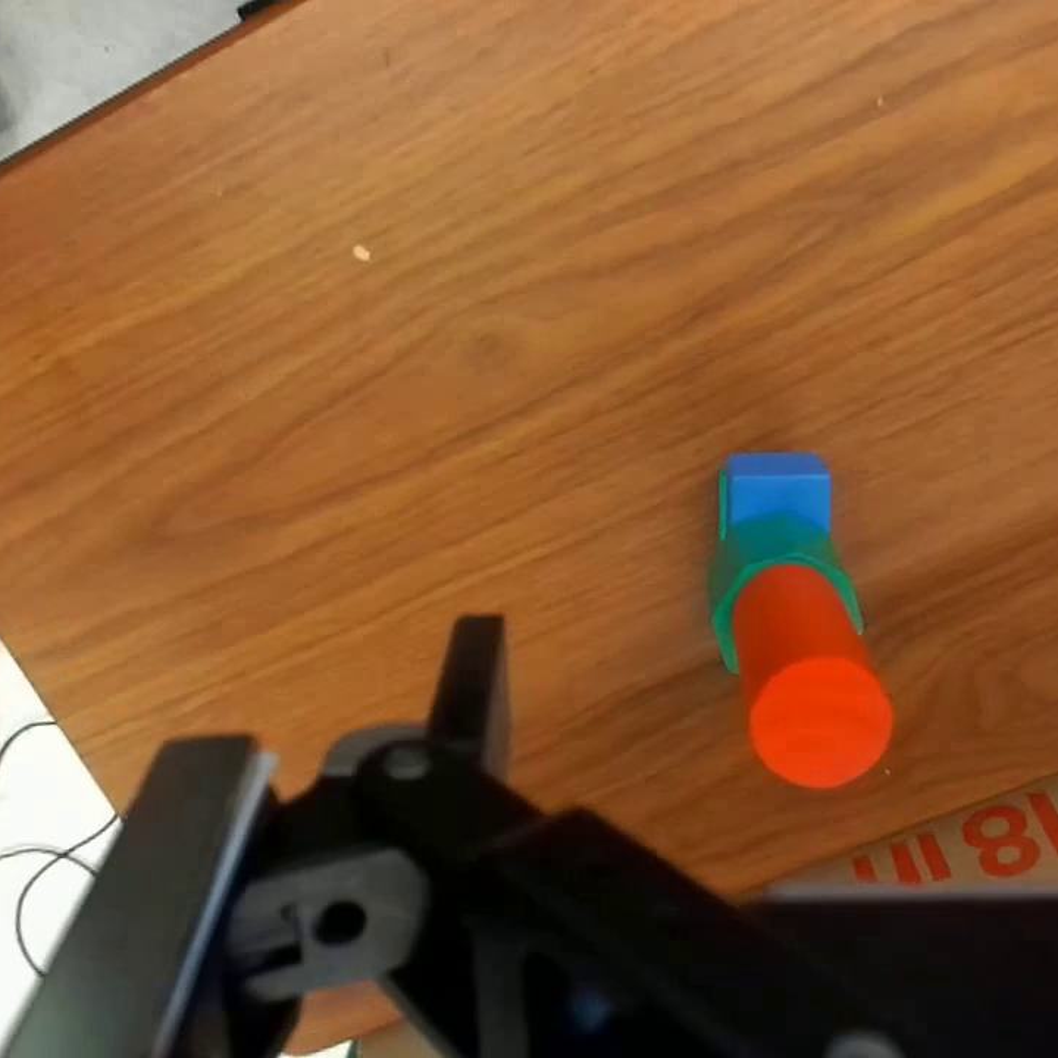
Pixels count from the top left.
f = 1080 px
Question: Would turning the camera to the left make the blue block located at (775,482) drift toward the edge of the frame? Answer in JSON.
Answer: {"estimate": "yes"}

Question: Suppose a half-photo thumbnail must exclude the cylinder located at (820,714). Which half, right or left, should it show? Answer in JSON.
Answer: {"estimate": "left"}

